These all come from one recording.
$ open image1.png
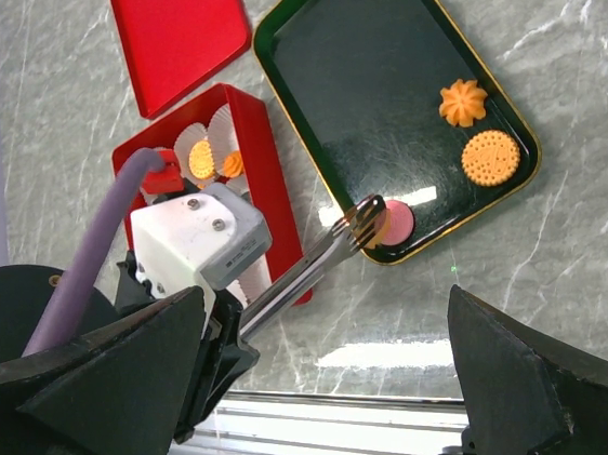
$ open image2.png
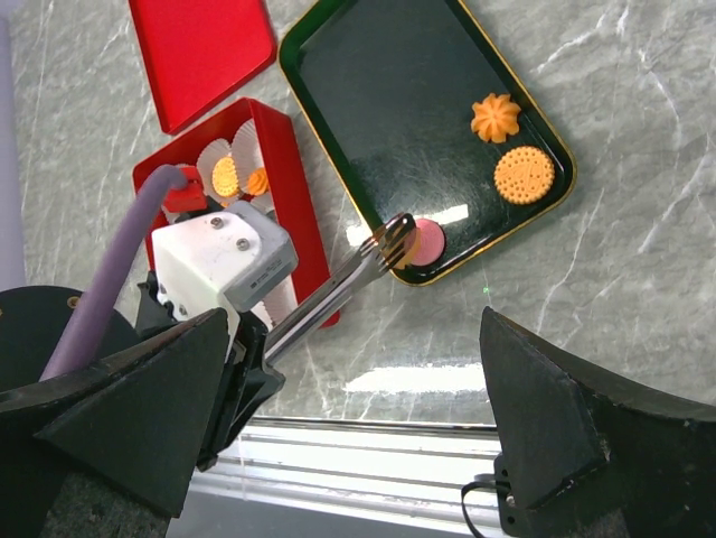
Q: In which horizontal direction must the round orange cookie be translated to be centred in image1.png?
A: left
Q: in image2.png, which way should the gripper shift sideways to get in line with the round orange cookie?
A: right
